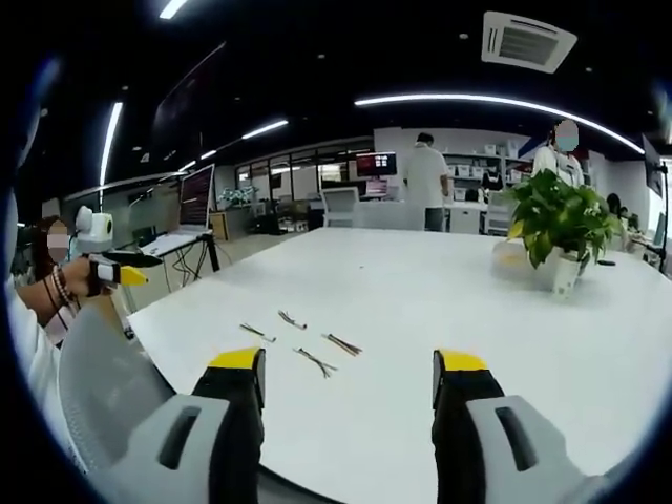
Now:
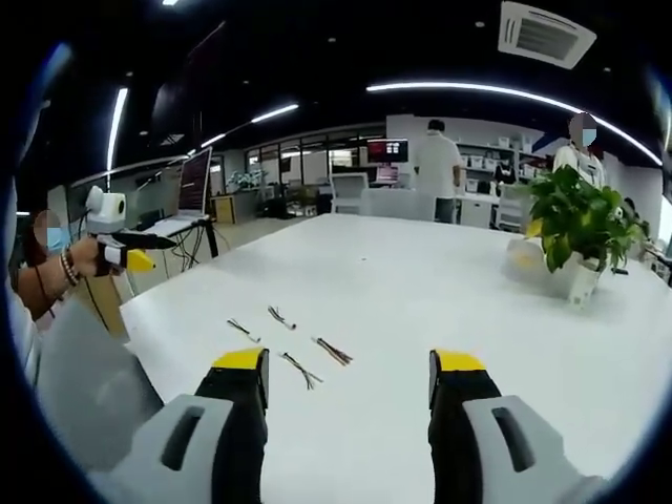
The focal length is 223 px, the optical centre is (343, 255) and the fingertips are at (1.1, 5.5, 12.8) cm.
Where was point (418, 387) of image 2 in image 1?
[422, 380]
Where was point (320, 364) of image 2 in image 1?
[333, 356]
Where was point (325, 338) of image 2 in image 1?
[335, 334]
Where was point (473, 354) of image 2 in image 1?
[474, 353]
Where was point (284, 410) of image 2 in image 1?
[297, 399]
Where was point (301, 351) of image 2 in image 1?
[314, 346]
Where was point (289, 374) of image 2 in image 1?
[303, 367]
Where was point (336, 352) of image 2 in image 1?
[346, 345]
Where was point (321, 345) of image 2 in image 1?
[332, 341]
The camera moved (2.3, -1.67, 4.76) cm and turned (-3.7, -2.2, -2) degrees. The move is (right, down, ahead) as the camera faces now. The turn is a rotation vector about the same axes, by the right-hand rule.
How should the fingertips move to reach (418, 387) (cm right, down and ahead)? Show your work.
Same point in image 1: (422, 380)
Lens distortion: too large to triangulate
Depth ≈ 23.8 cm
Right of the camera ≈ 9.6 cm
Down from the camera ≈ 17.1 cm
Offset = (right, down, depth) − fingertips = (9.6, 17.1, 23.8) − (1.1, 5.5, 12.8) = (8.5, 11.6, 11.0) cm
Is that point where the fingertips would close? no
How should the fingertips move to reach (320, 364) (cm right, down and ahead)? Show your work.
Same point in image 1: (333, 356)
Lens distortion: too large to triangulate
Depth ≈ 28.9 cm
Right of the camera ≈ -3.3 cm
Down from the camera ≈ 15.6 cm
Offset = (right, down, depth) − fingertips = (-3.3, 15.6, 28.9) − (1.1, 5.5, 12.8) = (-4.4, 10.1, 16.1) cm
Is that point where the fingertips would close? no
